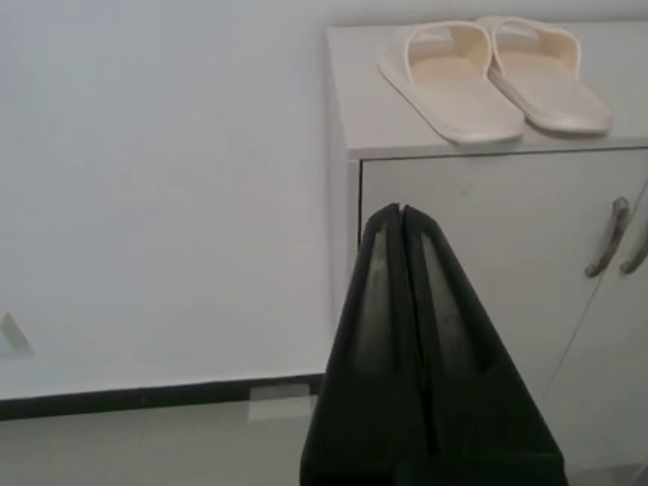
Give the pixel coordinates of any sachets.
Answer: not in the image
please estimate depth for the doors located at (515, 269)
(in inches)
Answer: 16.8
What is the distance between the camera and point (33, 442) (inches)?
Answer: 36.6
